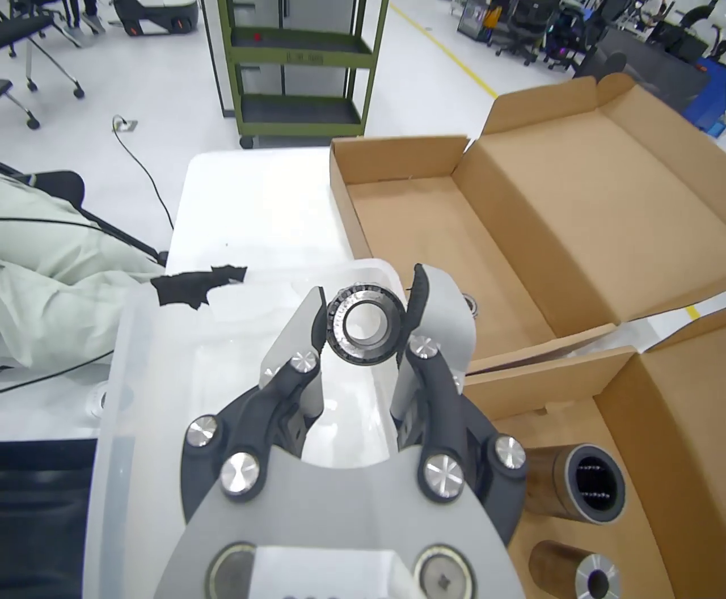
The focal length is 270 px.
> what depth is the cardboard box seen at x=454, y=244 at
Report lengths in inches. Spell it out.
fourteen inches
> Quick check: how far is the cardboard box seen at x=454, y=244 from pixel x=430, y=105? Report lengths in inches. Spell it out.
seventy-one inches
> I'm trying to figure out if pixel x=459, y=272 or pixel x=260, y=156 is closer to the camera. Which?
pixel x=459, y=272
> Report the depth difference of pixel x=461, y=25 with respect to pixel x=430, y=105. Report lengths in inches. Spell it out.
thirty-eight inches
